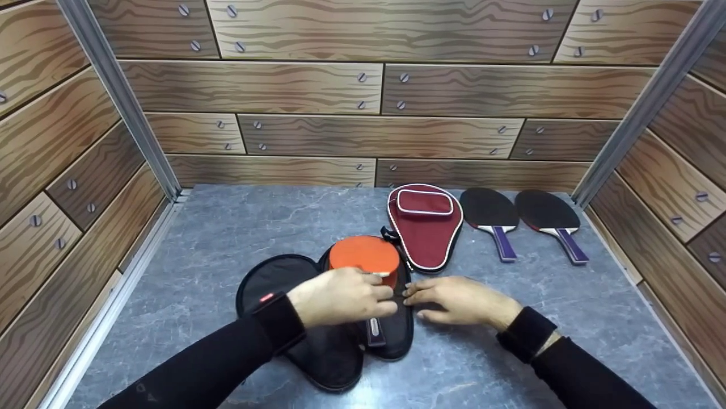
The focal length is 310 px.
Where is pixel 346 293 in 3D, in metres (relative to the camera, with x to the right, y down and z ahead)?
(-0.007, 0.142, 0.460)

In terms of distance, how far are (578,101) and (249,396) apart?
920 millimetres

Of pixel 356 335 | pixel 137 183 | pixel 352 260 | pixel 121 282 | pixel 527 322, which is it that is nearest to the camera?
pixel 527 322

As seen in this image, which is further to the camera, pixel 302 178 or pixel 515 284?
pixel 302 178

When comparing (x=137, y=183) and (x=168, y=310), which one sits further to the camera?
(x=137, y=183)

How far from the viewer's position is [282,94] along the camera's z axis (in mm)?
720

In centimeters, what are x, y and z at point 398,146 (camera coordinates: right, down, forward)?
(12.4, -13.6, 81.4)

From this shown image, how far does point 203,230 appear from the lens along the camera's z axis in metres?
0.79

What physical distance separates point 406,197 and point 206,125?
1.779ft

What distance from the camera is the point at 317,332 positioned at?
571 mm

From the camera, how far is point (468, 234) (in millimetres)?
784

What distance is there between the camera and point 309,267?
2.171 ft

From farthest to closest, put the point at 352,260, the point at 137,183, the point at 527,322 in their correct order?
1. the point at 137,183
2. the point at 352,260
3. the point at 527,322

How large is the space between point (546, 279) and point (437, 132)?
16.59 inches

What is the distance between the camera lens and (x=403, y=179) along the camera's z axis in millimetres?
878

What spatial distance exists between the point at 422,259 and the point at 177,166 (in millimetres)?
713

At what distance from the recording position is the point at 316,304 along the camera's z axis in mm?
439

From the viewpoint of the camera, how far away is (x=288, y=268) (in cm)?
64.6

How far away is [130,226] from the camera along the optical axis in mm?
773

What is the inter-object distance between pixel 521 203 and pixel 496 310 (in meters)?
0.45

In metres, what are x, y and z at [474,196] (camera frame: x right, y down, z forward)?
(0.348, -0.004, 0.876)

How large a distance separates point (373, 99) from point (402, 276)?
0.41 meters
